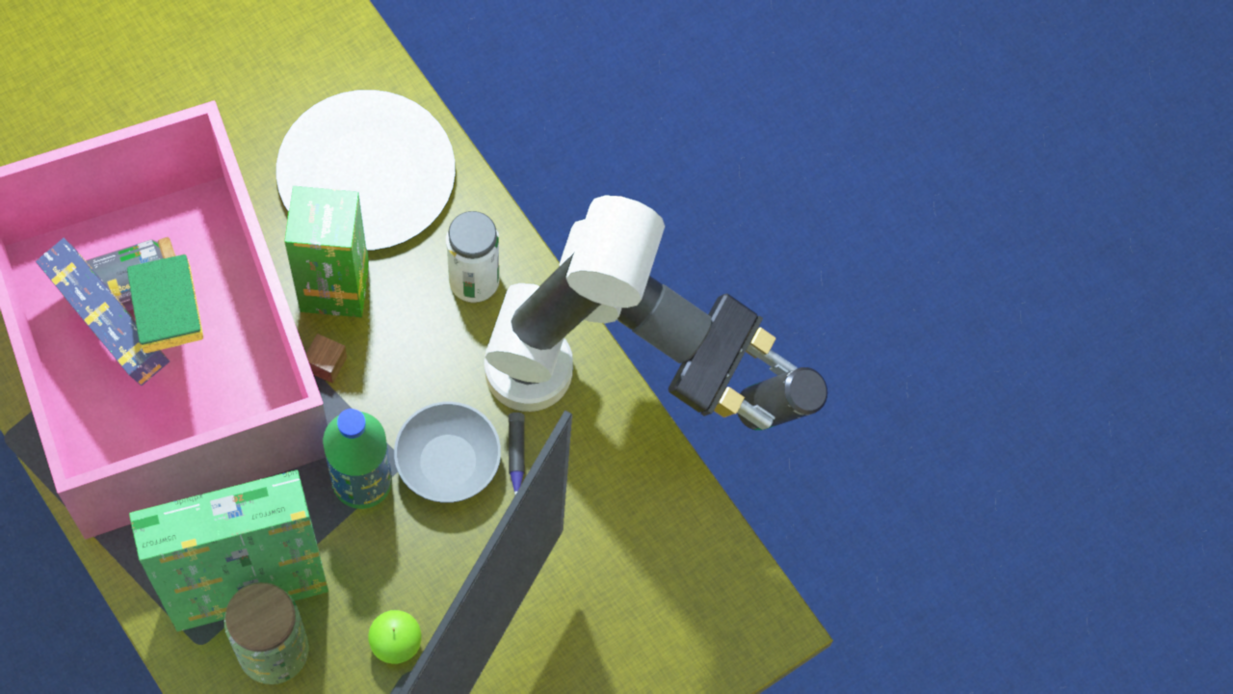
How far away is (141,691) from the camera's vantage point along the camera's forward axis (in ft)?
10.321

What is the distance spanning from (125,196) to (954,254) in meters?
1.332

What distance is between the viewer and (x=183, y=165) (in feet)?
8.872

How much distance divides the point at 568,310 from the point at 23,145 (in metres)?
0.801

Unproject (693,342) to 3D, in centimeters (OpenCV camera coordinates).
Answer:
(8.4, -0.5, 248.1)

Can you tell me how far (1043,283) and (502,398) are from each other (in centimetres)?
112.3

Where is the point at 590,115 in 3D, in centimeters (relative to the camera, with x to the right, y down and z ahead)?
(-4.1, -36.2, 351.7)

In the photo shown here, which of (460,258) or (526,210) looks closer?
(460,258)

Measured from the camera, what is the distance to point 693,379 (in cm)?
249.0

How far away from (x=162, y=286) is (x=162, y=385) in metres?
0.158

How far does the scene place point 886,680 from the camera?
10.497 ft

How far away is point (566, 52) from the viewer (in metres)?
3.556

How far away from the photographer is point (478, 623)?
225.7 centimetres

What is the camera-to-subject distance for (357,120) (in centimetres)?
279.9

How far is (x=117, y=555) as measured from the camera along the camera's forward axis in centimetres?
258.5

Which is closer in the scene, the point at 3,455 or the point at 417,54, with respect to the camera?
the point at 3,455

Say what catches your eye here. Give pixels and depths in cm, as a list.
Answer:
- bottle [357,459]: 248.2 cm
- jar [473,256]: 260.1 cm
